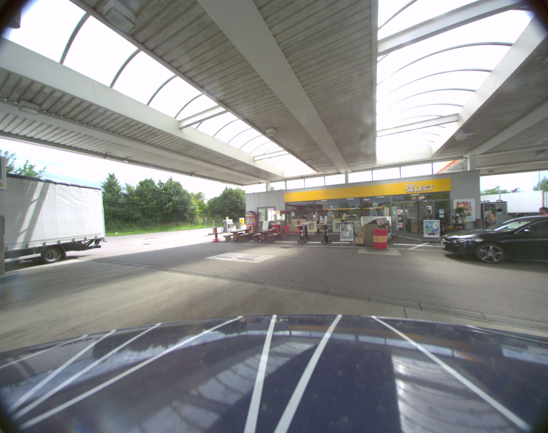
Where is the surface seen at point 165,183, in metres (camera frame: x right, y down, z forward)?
(-17.88, -5.69, 31.38)

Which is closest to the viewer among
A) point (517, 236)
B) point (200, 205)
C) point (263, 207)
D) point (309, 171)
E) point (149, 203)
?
point (517, 236)

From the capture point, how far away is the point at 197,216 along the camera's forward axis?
36.7 m

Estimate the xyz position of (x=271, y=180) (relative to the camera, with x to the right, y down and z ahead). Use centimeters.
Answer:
(-36, -348, 1778)

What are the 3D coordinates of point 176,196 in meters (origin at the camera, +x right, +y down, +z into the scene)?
(-16.33, -3.61, 31.94)

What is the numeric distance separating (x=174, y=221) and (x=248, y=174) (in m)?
24.0

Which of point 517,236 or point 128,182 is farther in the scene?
point 128,182

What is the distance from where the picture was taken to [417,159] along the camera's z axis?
12.3 metres

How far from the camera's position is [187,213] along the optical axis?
33.6 m

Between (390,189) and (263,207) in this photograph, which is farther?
(263,207)

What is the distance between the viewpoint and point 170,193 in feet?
105

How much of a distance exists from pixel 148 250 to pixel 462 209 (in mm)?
19777

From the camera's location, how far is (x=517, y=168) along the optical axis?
52.4 ft

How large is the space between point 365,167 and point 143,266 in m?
14.4

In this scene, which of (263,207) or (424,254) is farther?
(263,207)

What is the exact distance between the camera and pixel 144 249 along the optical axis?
13.3 metres

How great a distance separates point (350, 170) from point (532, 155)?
35.8ft

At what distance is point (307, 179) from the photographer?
55.0 ft

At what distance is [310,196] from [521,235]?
11634 millimetres

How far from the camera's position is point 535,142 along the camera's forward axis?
9.65 m

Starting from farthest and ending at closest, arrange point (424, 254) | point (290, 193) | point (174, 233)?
1. point (174, 233)
2. point (290, 193)
3. point (424, 254)

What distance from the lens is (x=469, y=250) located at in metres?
6.15

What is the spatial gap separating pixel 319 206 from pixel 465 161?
12778 millimetres
